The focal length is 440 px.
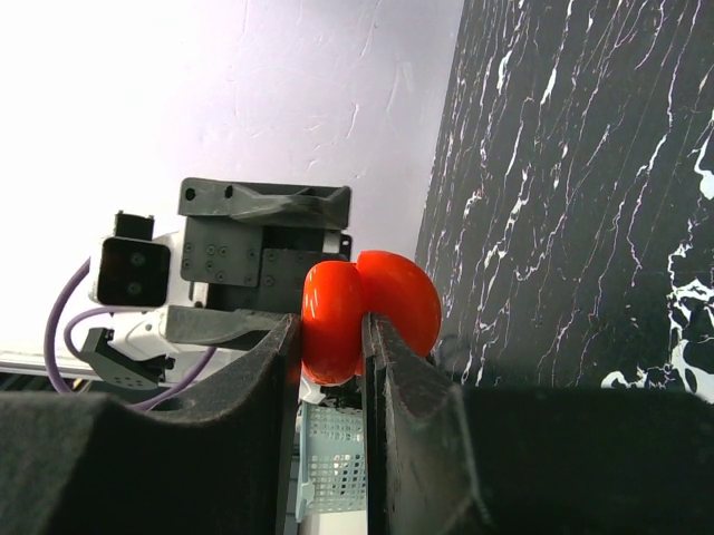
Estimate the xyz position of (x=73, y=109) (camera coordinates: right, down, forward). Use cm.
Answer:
(-47.4, -27.0, 72.2)

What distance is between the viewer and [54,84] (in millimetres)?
705

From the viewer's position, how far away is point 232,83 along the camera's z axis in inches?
27.92

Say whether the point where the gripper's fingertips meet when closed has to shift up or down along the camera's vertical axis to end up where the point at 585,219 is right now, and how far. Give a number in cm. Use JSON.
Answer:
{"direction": "up", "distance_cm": 4.9}

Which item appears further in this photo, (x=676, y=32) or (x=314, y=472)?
(x=314, y=472)

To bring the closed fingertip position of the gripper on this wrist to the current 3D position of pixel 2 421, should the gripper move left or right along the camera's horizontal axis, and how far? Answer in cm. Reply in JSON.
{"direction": "left", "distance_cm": 1.8}

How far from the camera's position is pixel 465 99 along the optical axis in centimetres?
57.7

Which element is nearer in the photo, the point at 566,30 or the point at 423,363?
the point at 423,363

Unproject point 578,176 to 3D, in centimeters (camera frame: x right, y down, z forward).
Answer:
(14.2, -6.1, 28.1)

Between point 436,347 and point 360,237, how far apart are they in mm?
307

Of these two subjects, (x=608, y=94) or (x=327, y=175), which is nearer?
(x=608, y=94)

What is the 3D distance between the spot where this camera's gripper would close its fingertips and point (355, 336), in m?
0.013

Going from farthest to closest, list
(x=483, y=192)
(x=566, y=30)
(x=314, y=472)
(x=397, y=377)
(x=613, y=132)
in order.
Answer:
(x=314, y=472), (x=483, y=192), (x=566, y=30), (x=613, y=132), (x=397, y=377)

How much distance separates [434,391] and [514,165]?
35.2cm

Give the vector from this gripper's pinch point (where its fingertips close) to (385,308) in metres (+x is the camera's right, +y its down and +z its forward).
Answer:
(0.018, -0.004, 0.001)

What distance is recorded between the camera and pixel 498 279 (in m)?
0.399

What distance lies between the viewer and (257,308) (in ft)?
0.841

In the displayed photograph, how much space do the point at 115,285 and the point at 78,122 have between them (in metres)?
0.627

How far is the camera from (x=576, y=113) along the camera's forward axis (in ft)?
0.962

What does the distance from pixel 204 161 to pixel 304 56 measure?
0.245m

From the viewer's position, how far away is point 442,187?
0.651 m

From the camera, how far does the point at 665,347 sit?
7.65 inches

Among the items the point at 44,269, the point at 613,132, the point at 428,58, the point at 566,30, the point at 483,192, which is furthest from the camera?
the point at 44,269

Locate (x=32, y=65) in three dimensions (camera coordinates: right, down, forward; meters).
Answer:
(-0.519, -0.330, 0.694)

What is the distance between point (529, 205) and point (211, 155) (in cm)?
58.4

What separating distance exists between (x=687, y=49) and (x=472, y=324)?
0.985 feet

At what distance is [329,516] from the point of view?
1060 millimetres
